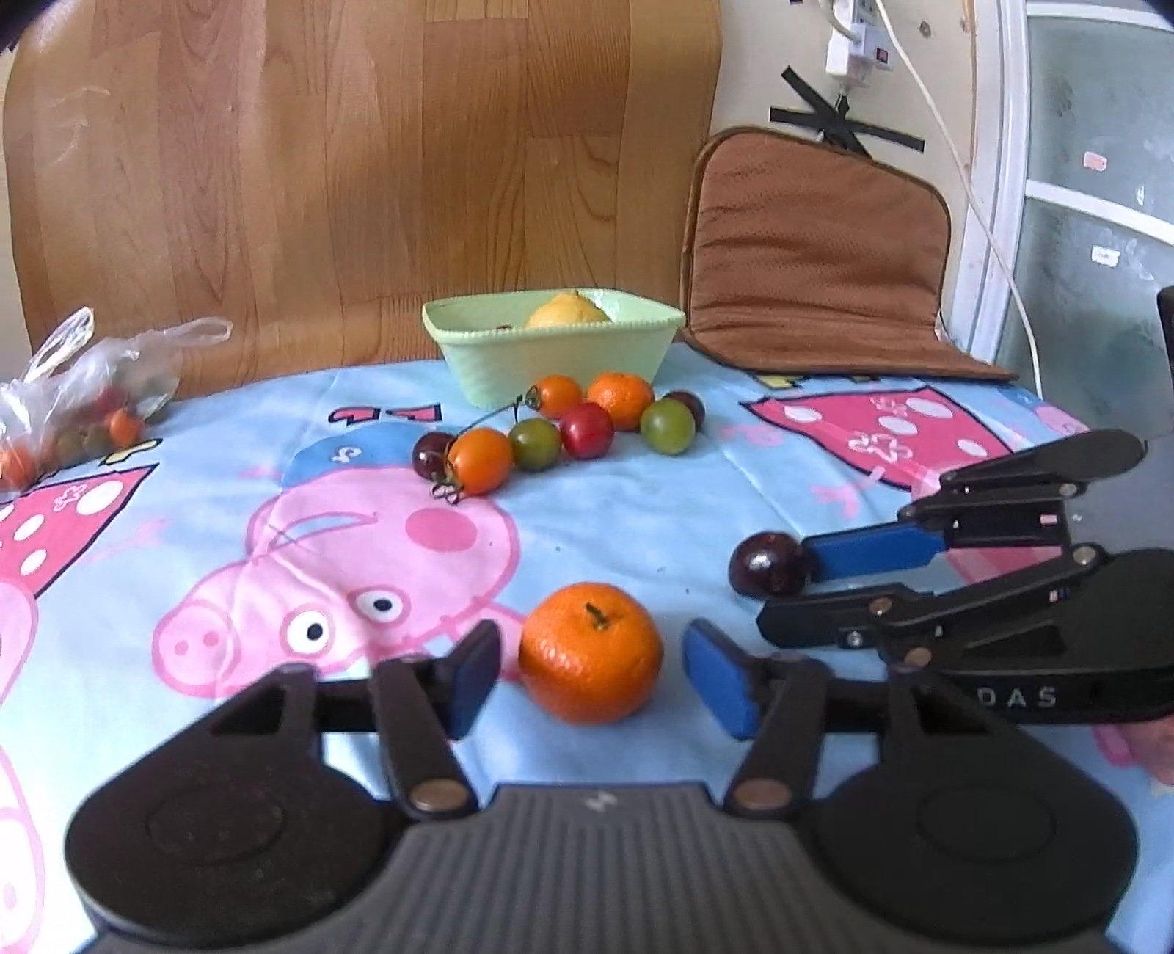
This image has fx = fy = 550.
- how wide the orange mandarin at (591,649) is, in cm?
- Looks like 3.9 cm.
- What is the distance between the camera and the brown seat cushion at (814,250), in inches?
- Its depth is about 20.2 in.
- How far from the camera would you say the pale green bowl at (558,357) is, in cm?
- Depth: 33.1 cm.
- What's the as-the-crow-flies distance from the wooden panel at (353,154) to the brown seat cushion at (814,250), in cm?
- It's about 47.0 cm.
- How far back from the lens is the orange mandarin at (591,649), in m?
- About 0.135 m from the camera.
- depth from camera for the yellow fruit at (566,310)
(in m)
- It's about 0.356 m away.
